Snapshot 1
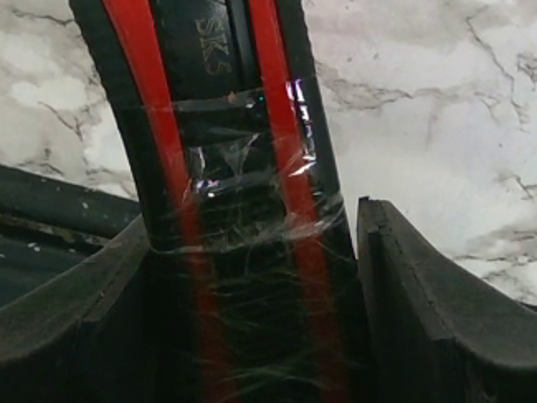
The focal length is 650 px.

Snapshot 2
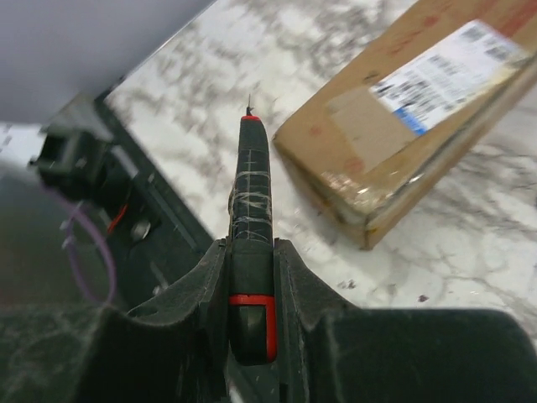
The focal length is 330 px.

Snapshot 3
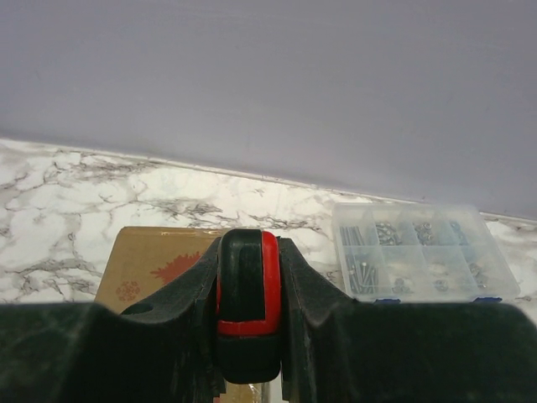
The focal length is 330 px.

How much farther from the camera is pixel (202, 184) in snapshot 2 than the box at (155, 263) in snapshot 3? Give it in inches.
8.9 in
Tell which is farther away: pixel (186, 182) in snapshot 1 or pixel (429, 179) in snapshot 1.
pixel (429, 179) in snapshot 1
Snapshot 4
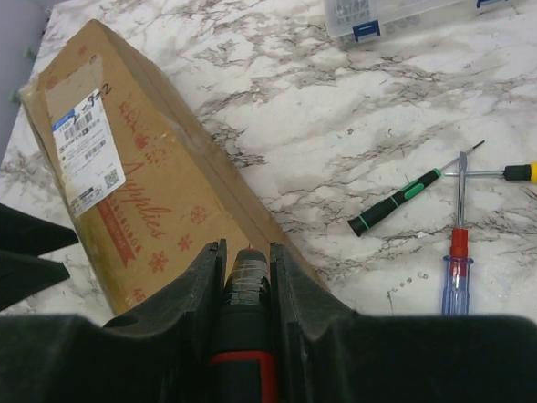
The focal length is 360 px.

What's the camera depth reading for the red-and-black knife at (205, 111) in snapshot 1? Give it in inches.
3.8 in
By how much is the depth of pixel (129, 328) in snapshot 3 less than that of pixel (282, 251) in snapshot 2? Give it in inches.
3.1 in
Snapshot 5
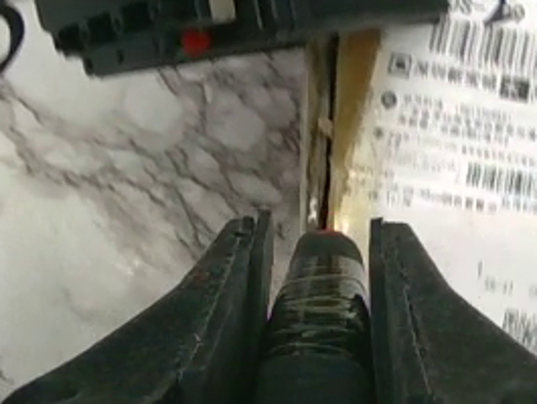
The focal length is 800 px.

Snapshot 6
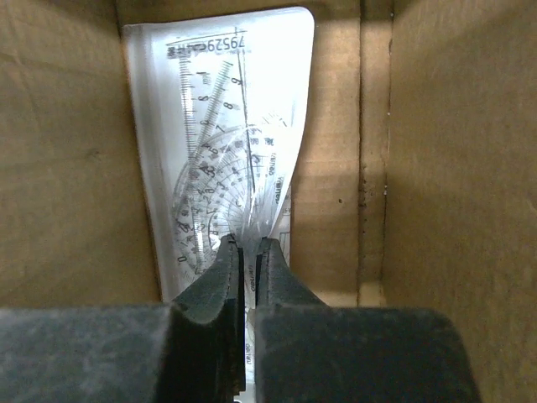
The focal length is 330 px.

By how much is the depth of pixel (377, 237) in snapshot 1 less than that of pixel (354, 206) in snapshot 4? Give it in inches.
10.2 in
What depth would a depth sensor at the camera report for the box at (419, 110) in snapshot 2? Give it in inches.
12.3 in
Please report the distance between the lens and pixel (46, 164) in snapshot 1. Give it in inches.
10.3 in
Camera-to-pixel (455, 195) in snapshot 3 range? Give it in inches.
19.5 in
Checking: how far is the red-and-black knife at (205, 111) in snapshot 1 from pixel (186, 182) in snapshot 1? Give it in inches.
0.4 in
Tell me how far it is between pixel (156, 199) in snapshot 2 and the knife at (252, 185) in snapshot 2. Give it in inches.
16.1 in
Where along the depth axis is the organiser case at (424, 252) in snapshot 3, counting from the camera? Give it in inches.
15.9 in
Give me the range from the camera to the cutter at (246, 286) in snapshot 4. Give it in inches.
4.5 in
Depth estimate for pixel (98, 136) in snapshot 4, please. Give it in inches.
14.7 in
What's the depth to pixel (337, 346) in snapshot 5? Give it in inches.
4.4 in
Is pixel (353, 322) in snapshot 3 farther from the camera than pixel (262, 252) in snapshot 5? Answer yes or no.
no
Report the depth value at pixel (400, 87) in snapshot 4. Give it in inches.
15.2 in
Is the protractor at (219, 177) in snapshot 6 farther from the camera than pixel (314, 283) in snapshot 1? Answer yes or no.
yes
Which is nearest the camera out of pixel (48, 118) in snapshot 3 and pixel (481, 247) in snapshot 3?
pixel (481, 247) in snapshot 3
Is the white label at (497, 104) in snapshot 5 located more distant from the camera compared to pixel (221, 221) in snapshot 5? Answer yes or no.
no
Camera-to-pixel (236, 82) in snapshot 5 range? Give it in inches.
15.1 in
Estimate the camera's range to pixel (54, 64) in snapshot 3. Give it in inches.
17.3 in
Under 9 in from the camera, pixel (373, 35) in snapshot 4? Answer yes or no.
no
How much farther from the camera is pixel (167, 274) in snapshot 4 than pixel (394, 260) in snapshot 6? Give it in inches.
5.7 in
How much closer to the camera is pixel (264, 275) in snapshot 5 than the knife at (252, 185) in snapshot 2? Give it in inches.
0.9 in
